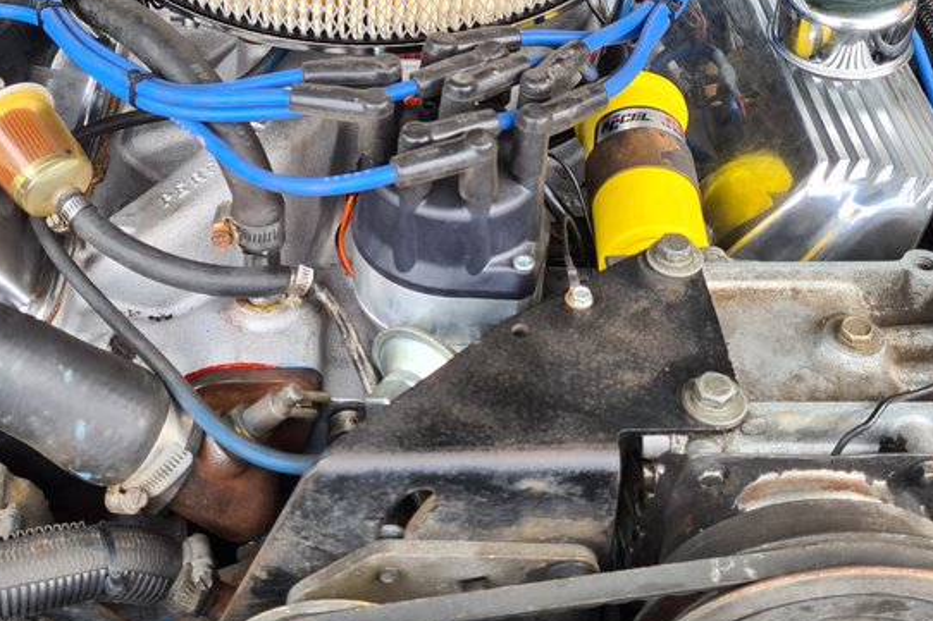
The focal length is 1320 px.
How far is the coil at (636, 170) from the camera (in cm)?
70.6
